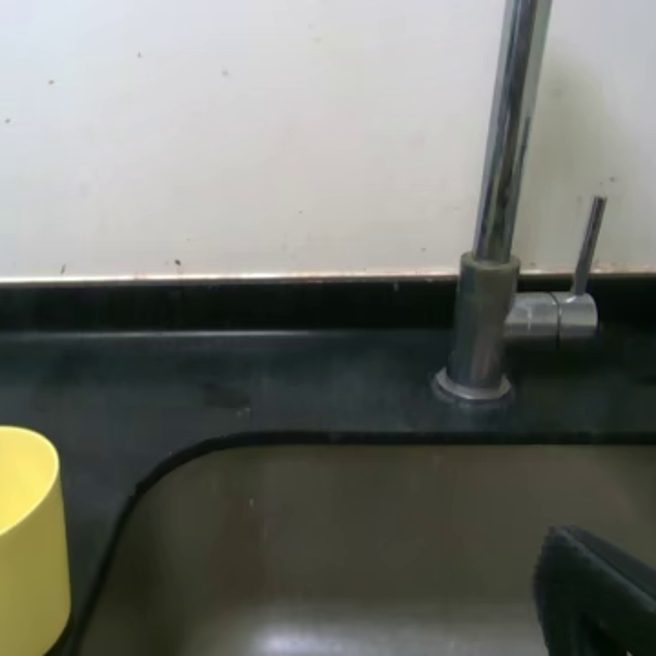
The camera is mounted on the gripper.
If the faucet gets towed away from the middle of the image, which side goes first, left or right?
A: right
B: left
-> A
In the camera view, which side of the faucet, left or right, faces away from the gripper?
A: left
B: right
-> B
